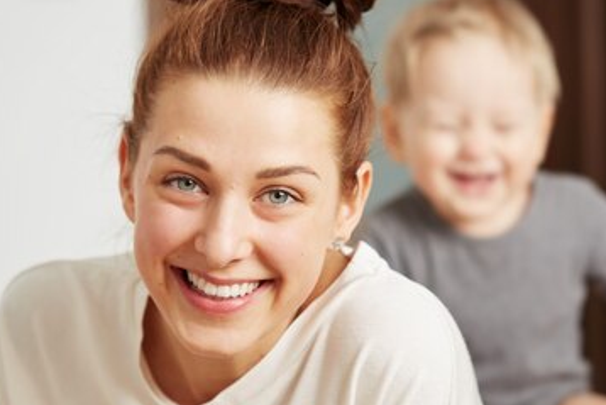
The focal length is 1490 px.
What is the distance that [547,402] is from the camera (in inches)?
68.2

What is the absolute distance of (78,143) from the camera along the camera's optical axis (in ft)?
7.75

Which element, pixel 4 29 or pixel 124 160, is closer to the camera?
pixel 124 160

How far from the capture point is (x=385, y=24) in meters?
2.71

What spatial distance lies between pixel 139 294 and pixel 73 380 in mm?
92

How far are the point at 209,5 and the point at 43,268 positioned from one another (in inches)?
12.6

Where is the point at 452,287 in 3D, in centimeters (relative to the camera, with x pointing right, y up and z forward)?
(18, -10, 175)

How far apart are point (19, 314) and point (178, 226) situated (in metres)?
0.28

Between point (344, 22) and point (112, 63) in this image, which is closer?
point (344, 22)

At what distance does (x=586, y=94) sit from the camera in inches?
112

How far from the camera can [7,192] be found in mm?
2351

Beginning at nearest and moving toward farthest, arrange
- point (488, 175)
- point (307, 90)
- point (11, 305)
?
1. point (307, 90)
2. point (11, 305)
3. point (488, 175)

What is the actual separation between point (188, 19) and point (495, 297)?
0.80 metres

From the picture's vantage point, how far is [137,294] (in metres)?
1.18

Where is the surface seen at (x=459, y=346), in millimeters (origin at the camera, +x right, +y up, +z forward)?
(113, -104, 1075)

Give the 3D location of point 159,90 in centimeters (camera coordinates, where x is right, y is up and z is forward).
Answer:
(-10, 8, 104)

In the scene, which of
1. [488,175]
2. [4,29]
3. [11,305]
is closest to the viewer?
[11,305]

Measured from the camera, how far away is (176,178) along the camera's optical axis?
1.02 metres

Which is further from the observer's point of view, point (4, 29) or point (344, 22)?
point (4, 29)

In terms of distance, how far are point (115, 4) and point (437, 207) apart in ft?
2.71

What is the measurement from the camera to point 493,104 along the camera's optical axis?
1.73 metres

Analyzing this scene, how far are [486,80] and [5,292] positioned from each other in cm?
71

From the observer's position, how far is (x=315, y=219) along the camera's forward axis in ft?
3.40
